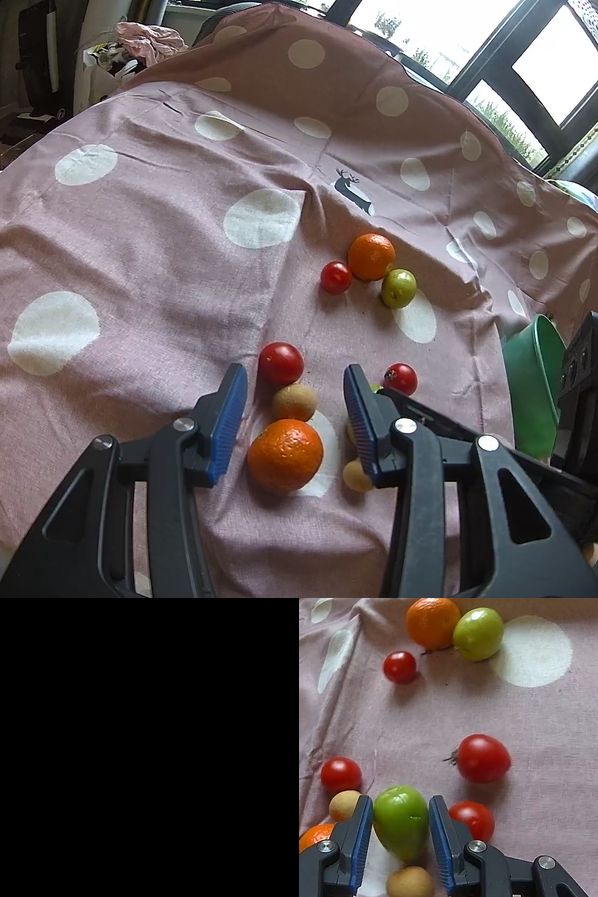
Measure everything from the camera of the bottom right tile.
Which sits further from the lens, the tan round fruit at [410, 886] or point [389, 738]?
point [389, 738]
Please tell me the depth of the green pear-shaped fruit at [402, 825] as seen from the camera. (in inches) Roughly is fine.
4 inches
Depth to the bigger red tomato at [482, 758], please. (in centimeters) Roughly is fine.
12 centimeters
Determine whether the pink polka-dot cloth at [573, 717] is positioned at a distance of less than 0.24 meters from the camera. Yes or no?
yes
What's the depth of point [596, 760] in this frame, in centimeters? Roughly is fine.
12 centimeters
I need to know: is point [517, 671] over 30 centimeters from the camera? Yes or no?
no
